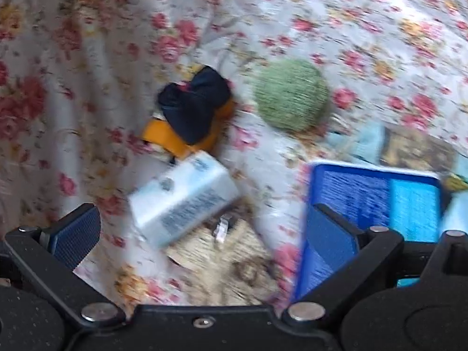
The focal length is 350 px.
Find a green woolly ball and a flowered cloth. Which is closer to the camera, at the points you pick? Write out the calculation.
Green woolly ball: pixel (291, 95), depth ≈ 26.6 cm
Flowered cloth: pixel (51, 18), depth ≈ 24.1 cm
Compare the depths: 24.1 < 26.6
Closer to the camera: flowered cloth
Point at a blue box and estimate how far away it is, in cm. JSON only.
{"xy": [371, 211], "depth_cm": 19.0}
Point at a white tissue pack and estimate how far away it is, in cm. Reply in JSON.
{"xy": [183, 199], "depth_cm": 22.6}
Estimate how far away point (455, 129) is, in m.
0.270
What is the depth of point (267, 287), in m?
0.213
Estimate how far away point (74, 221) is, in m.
0.110
